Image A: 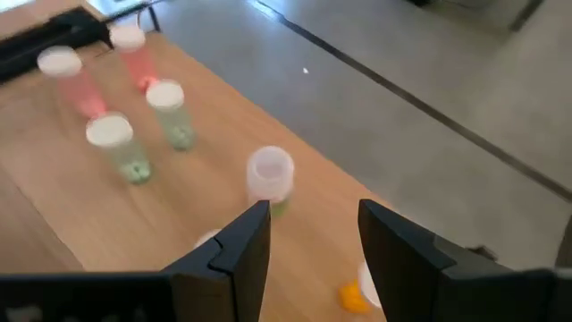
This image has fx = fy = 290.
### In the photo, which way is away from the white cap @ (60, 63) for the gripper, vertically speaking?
down

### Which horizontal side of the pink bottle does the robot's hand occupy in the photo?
right

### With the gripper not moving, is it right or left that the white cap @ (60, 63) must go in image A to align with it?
right

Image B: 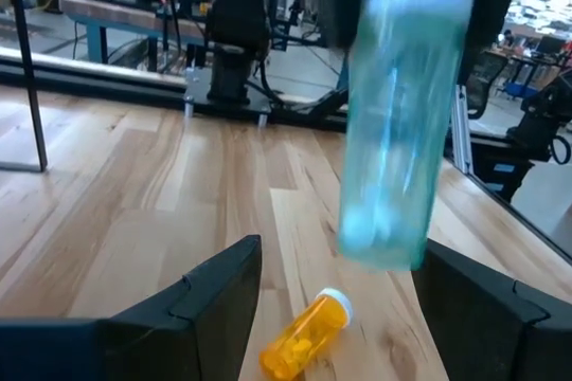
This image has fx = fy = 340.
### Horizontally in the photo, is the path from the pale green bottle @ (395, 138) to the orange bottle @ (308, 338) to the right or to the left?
left

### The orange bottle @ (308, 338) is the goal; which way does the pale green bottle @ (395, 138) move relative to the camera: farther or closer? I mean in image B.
farther

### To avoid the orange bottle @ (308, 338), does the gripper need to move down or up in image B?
up

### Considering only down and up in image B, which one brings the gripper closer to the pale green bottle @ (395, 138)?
up

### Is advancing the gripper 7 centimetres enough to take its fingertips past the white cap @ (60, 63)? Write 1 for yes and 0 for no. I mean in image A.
0

